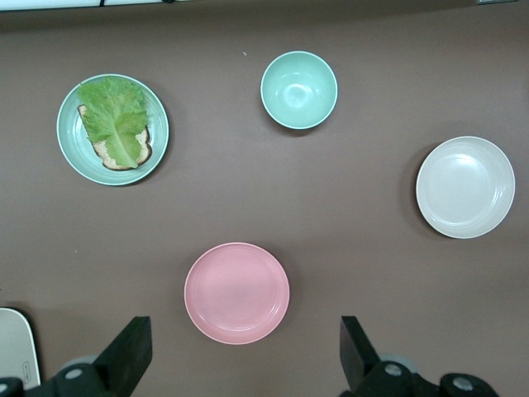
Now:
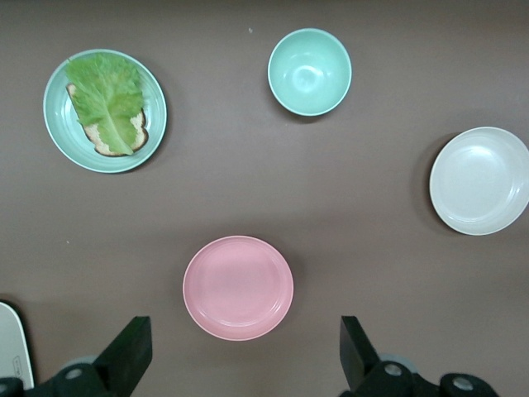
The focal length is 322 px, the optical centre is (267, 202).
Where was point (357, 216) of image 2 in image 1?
[348, 222]
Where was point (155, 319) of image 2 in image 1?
[158, 323]
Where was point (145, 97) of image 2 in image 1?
[149, 115]
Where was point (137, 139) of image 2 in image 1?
[141, 154]
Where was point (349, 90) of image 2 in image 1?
[336, 105]
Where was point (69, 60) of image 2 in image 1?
[81, 84]
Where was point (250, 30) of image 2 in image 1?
[244, 53]
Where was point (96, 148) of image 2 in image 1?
[103, 163]
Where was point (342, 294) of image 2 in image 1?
[337, 298]
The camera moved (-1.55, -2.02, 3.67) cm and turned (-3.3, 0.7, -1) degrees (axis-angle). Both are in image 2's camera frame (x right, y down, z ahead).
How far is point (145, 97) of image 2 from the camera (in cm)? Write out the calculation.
In image 1: (149, 115)
Lens distortion: small
Corrected for the turn = (149, 115) rotated by (3.3, -0.7, 1) degrees = (144, 92)
Parallax in y = 92 - 97 = -5 px, too small to triangulate
Depth ≈ 54.1 cm
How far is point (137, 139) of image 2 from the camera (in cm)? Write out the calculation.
In image 1: (141, 154)
Lens distortion: small
Corrected for the turn = (141, 154) rotated by (3.3, -0.7, 1) degrees = (136, 132)
Parallax in y = 132 - 139 = -7 px, too small to triangulate
Depth ≈ 54.0 cm
